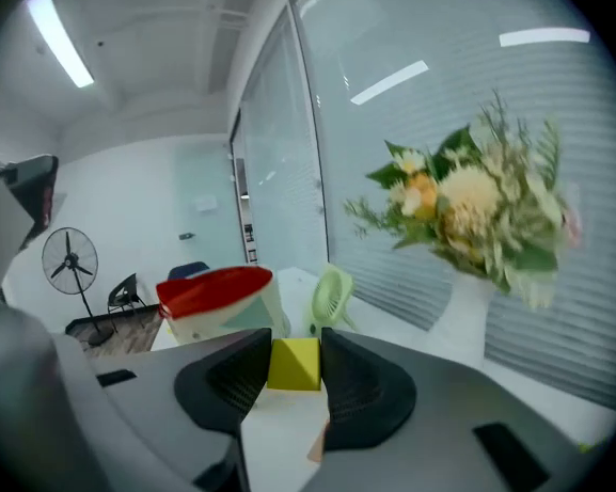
<question>what is distance of the point at (268, 290) to the camera
Answer in centimeters. Answer in a sentence.</question>
<answer>The point at (268, 290) sits 19.3 centimeters from the camera.</answer>
<question>What is the depth value of the point at (192, 117), in centimeters? Answer in a sentence.</question>
<answer>In camera coordinates, the point at (192, 117) has a depth of 164.5 centimeters.</answer>
<question>Distance from the point at (387, 135) to the point at (376, 121), in centimeters? Answer in a sentence.</question>
<answer>Measured in 3D, the distance from the point at (376, 121) to the point at (387, 135) is 5.2 centimeters.</answer>
<question>how far past the point at (387, 135) is the point at (321, 163), depth-wise
Answer in centimeters. Answer in a sentence.</question>
<answer>Behind the point at (387, 135), at a greater camera distance, sits the point at (321, 163), by 21.9 centimeters.</answer>
<question>Need the camera-distance difference: the point at (376, 121) minus the point at (238, 307). Answer in centimeters. Answer in a sentence.</question>
<answer>The front-to-back separation from the point at (238, 307) back to the point at (376, 121) is 17.9 centimeters.</answer>
<question>How far does the camera sit from the point at (195, 234), in centimeters? Answer in a sentence.</question>
<answer>The point at (195, 234) has a depth from the camera of 198.0 centimeters.</answer>
